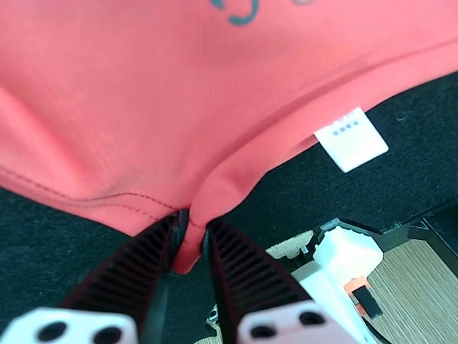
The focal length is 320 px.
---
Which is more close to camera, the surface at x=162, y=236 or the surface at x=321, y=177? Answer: The surface at x=162, y=236
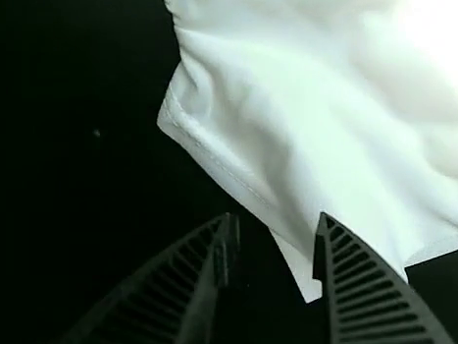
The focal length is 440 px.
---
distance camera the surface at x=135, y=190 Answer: 18.3 cm
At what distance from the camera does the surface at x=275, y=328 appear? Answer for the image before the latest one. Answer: 7.5 cm
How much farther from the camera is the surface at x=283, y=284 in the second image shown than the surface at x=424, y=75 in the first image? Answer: 7.8 cm
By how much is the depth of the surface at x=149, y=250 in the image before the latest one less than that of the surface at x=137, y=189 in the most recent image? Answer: 7.8 cm
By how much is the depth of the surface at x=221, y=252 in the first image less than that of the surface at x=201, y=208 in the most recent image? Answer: 8.2 cm
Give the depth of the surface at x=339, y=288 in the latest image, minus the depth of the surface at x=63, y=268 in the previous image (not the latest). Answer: -5.1 cm
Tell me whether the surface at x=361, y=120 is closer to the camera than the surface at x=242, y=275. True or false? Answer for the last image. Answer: True
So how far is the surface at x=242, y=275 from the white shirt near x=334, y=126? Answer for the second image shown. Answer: 7.9 cm
